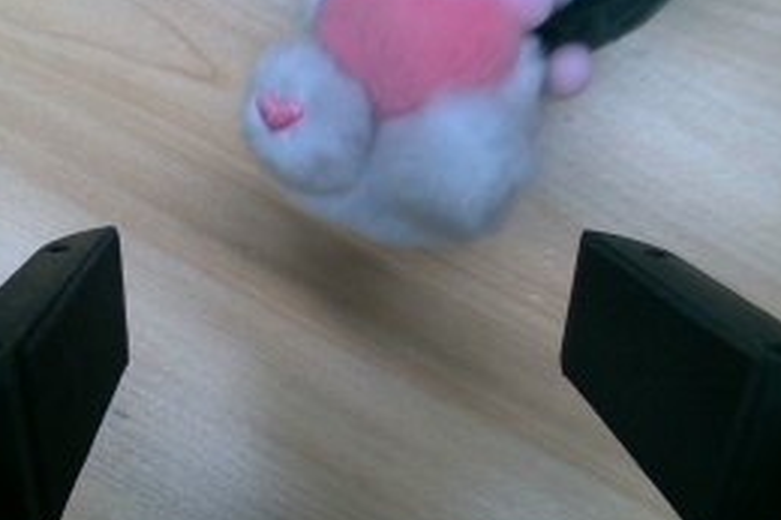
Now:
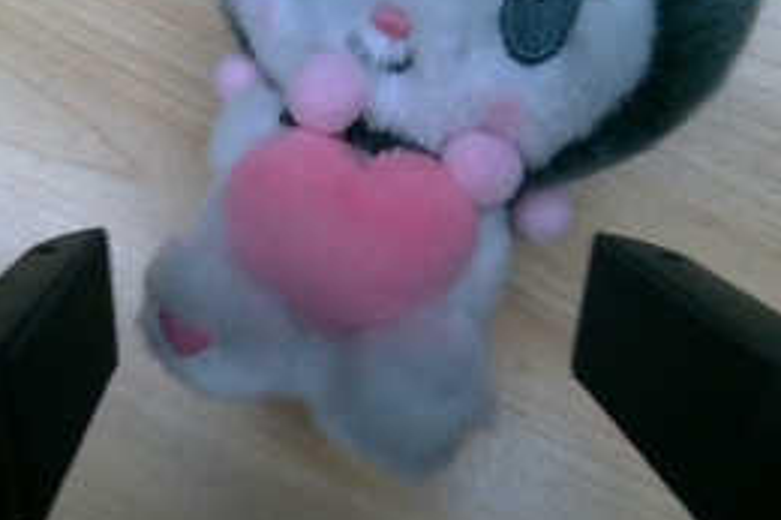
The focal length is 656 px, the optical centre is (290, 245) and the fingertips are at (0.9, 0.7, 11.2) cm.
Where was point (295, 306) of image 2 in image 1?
[371, 79]
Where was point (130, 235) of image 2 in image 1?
[206, 130]
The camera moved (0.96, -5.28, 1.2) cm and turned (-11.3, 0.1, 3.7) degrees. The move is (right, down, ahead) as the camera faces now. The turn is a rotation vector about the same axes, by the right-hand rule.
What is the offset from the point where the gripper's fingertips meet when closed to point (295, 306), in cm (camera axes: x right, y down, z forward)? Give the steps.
In image 1: (371, 79)
Lens distortion: small
Without the rotation = (371, 79) rotated by (11.3, -0.1, -3.7) degrees = (360, -73)
Parallax in y = -73 − 306 = -379 px
Pixels from centre = -73 − 245 = -318 px
Depth = (focal length × move down − pixels from centre × move ahead) ÷ parallax = (656 × (-5.28) − (-318) × 1.2) ÷ (-379) = (-3463.68 − (-381.6)) ÷ (-379) = -3082.08 ÷ (-379) = 8.1 cm
Right of the camera = (x − centre x) × depth ÷ focal length = (295 − 290) × 8.1 ÷ 656 = 0.1 cm
Down from the camera = (y − centre y) × depth ÷ focal length = (306 − 245) × 8.1 ÷ 656 = 0.8 cm
Offset = (right, down, depth) − fingertips = (0.1, 0.8, 8.1) − (0.9, 0.7, 11.2) = (-0.8, 0.1, -3.1) cm
Is that point where the fingertips would close? maybe
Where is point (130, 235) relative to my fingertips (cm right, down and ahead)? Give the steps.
In image 1: (206, 130)
Lens distortion: small
Without the rotation = (206, 130) rotated by (11.3, -0.1, -3.7) degrees = (188, -4)
Parallax in y = -4 − 235 = -239 px
Pixels from centre = -4 − 245 = -249 px
Depth = (focal length × move down − pixels from centre × move ahead) ÷ parallax = (656 × (-5.28) − (-249) × 1.2) ÷ (-239) = (-3463.68 − (-298.8)) ÷ (-239) = -3164.88 ÷ (-239) = 13.2 cm
Right of the camera = (x − centre x) × depth ÷ focal length = (130 − 290) × 13.2 ÷ 656 = -3.2 cm
Down from the camera = (y − centre y) × depth ÷ focal length = (235 − 245) × 13.2 ÷ 656 = -0.2 cm
Offset = (right, down, depth) − fingertips = (-3.2, -0.2, 13.2) − (0.9, 0.7, 11.2) = (-4.1, -0.9, 2.0) cm
Is that point where the fingertips would close? no
